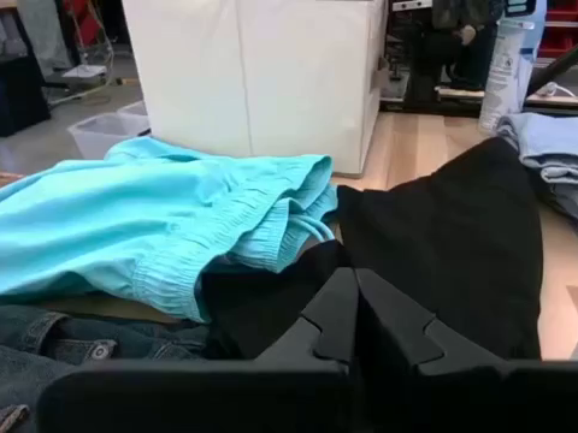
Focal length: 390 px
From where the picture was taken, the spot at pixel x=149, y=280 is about 28.3 cm away.
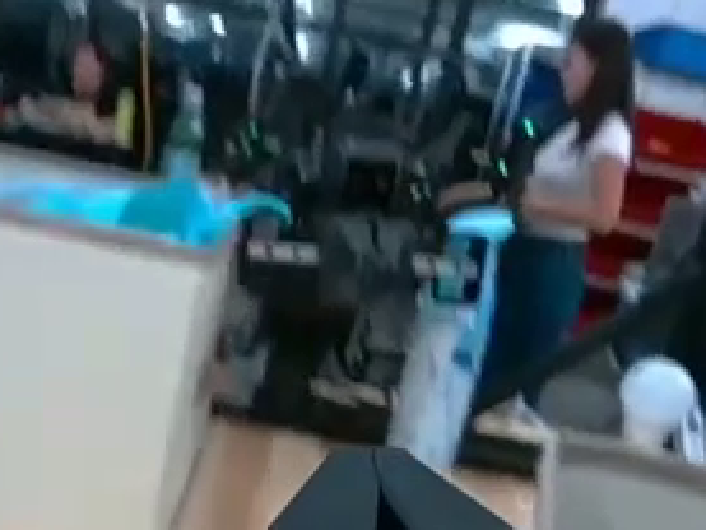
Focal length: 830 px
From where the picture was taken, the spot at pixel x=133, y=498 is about 49.3 cm away.
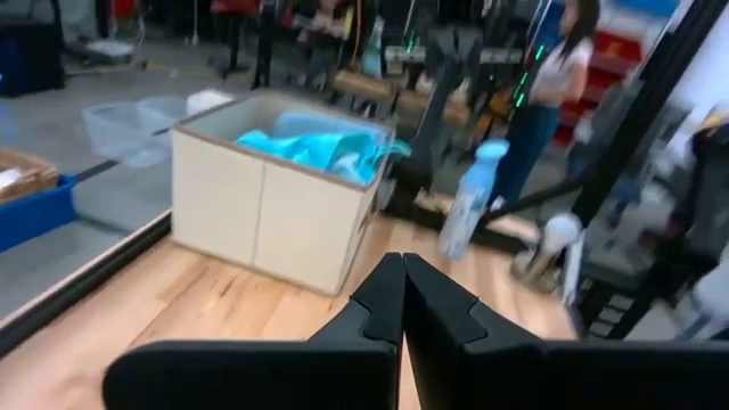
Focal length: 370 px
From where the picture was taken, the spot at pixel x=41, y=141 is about 251.0 cm away.
